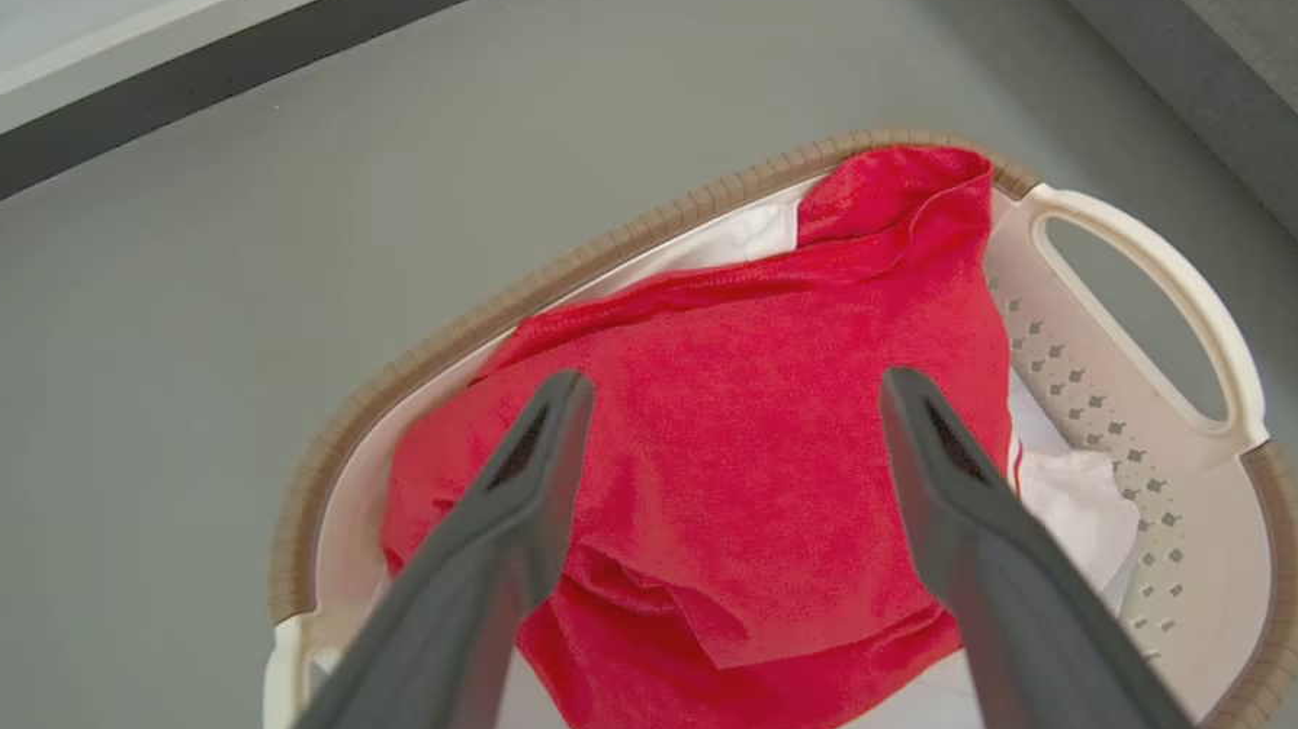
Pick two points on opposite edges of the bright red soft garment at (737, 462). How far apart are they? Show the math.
Actual span ~ 16.0 cm
Edge pixels: (647, 281), (862, 711)
Span in pixels = sqrt((862 - 647)**2 + (711 - 281)**2) = 481 px
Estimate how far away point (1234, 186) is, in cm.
44.9
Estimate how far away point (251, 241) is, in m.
0.404
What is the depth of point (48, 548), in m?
0.340
